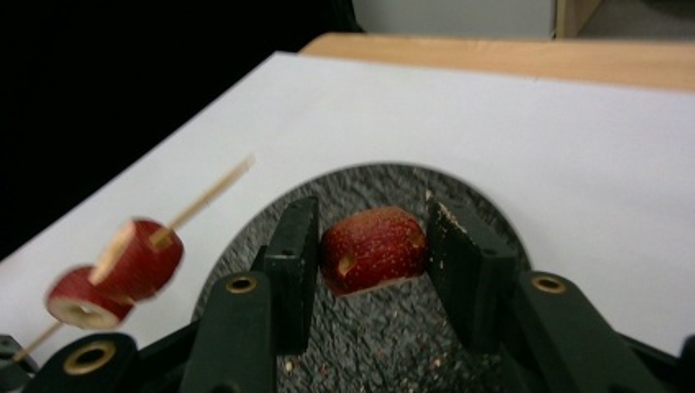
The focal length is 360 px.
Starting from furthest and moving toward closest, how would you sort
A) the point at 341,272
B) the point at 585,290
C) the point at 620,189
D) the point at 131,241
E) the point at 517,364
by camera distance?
the point at 620,189 > the point at 585,290 > the point at 131,241 > the point at 341,272 > the point at 517,364

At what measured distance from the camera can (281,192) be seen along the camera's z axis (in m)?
0.331

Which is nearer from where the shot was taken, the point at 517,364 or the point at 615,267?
the point at 517,364

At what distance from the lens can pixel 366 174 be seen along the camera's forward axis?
0.896 ft

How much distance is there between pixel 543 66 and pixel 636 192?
7.19 inches

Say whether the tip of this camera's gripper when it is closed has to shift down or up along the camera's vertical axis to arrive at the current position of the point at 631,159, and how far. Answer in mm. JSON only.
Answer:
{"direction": "up", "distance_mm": 30}

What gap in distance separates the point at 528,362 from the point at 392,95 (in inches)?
13.36

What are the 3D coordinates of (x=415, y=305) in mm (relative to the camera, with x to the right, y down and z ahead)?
(39, 62, 201)

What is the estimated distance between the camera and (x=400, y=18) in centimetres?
143.7

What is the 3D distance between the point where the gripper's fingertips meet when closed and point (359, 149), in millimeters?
226

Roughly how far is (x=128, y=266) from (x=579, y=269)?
215 millimetres

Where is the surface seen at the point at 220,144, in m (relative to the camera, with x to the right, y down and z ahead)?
(-0.155, -0.063, 0.436)

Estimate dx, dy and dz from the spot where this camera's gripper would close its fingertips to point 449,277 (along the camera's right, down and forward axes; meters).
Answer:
(0.016, 0.013, -0.027)

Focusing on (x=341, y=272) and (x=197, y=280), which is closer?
(x=341, y=272)

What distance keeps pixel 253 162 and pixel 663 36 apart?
1405 mm

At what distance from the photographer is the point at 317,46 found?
565 mm

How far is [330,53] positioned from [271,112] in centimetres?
15.1

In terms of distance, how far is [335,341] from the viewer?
205 mm

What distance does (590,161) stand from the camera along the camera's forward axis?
0.235 meters

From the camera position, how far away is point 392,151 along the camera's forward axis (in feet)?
1.029

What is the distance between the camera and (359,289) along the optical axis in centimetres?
9.0

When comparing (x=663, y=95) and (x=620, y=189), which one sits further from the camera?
(x=663, y=95)

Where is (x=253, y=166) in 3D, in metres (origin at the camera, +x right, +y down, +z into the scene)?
(-0.100, -0.032, 0.380)

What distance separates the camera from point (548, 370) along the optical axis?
5.2cm

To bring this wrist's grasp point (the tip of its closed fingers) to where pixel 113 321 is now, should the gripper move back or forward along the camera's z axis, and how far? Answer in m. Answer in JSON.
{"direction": "forward", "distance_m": 0.025}

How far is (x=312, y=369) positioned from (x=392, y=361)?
0.046 metres

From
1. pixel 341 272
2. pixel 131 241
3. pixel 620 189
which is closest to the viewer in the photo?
pixel 341 272
